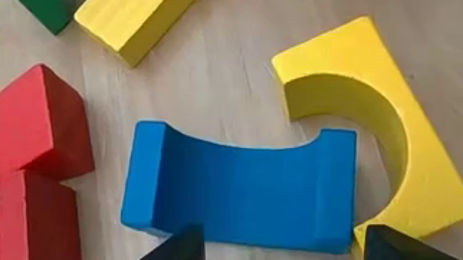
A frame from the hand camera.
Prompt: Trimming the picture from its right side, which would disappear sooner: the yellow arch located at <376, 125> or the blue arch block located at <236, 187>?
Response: the yellow arch

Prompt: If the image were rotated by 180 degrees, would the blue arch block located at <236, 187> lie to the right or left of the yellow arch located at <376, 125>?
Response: right

